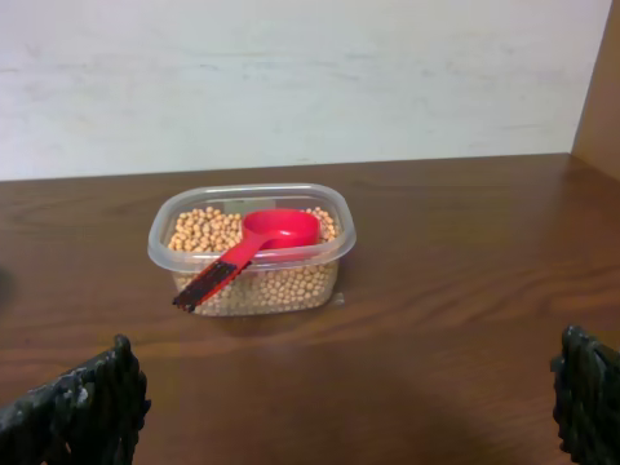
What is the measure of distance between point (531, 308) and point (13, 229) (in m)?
0.534

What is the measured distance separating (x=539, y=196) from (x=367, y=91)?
10.85 inches

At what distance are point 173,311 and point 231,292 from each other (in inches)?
2.59

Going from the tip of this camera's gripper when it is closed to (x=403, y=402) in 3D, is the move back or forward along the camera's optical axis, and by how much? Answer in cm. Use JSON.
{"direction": "forward", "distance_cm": 18.0}

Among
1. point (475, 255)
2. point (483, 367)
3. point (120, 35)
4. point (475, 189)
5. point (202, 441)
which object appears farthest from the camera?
point (475, 189)

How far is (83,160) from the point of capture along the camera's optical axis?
57.2 cm

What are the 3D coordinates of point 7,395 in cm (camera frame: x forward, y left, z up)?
(29.1, 19.9, -10.8)

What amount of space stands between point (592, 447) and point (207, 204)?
349mm

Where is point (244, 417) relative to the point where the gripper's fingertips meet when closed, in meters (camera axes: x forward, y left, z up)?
(0.175, 0.048, -0.084)

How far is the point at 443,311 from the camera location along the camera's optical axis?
35.0cm

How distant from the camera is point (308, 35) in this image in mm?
534

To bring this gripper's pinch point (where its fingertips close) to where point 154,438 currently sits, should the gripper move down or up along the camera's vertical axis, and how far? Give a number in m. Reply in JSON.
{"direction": "down", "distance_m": 0.090}

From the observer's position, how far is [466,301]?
0.361 metres

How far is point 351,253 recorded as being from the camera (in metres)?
0.428

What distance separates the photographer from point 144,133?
1.857 feet

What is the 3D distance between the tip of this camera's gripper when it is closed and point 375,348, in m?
0.233

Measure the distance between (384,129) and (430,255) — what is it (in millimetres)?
263

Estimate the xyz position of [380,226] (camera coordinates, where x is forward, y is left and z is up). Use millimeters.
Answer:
(474, -81, 7)

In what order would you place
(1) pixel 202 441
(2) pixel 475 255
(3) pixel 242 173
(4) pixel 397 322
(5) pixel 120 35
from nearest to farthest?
(1) pixel 202 441
(4) pixel 397 322
(2) pixel 475 255
(5) pixel 120 35
(3) pixel 242 173

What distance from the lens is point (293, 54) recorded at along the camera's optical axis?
54.3 centimetres

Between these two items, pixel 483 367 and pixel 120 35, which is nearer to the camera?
pixel 483 367

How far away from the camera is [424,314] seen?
0.347 m

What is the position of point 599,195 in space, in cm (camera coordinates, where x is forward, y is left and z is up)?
(54.1, -39.6, 5.0)

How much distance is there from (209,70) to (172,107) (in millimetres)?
70

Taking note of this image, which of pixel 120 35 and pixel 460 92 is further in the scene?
pixel 460 92

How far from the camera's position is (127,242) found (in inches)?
17.77

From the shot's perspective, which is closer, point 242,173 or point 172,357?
point 172,357
